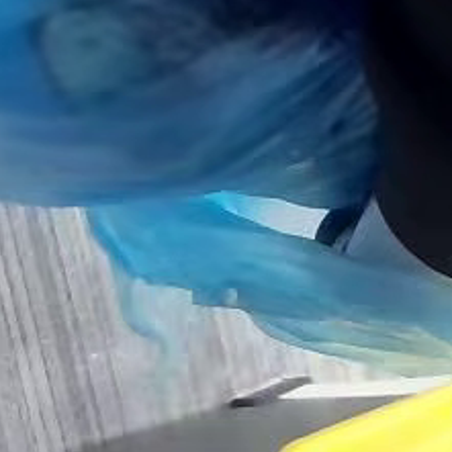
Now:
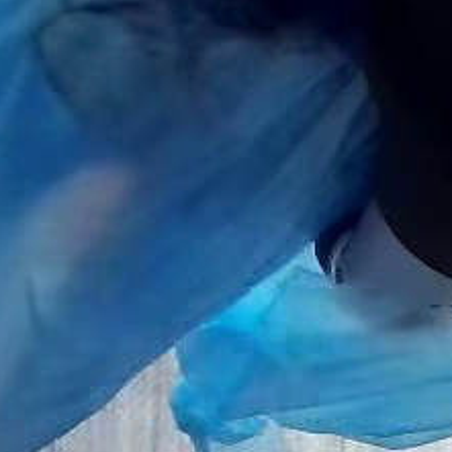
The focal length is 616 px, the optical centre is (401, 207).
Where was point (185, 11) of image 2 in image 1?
moved
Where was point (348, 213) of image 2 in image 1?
on the gripper
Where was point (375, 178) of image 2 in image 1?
on the gripper
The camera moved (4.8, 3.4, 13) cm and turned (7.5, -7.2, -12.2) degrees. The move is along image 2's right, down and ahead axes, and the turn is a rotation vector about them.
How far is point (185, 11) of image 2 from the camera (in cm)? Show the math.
Match in image 1: it moved, so can't triangulate
Estimated depth: about 10.0 cm
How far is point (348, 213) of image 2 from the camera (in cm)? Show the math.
Match in image 1: it moves with the camera, so can't triangulate
Estimated depth: about 11.3 cm
